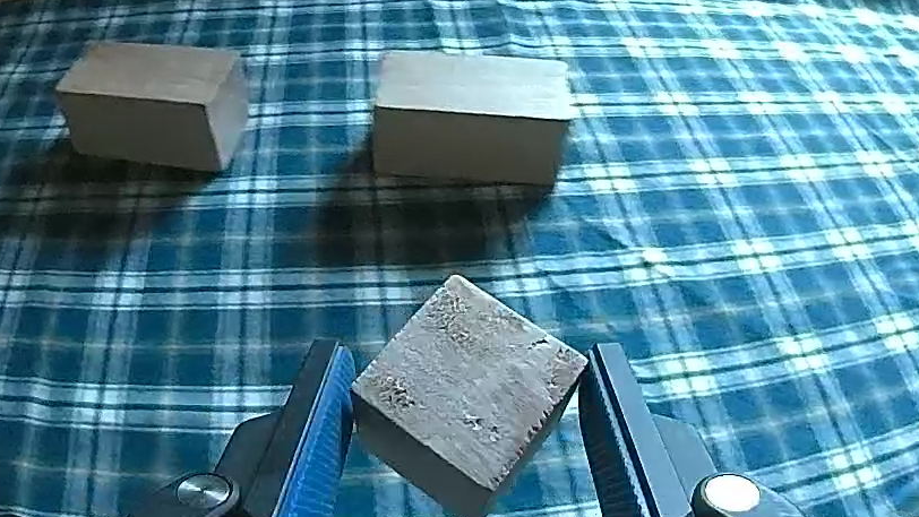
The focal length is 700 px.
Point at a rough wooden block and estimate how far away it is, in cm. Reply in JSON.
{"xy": [457, 402], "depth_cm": 10.9}
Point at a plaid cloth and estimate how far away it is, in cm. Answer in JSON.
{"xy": [853, 249], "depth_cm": 21.1}
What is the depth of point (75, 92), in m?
0.204
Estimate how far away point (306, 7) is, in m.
0.297
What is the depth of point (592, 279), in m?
0.198
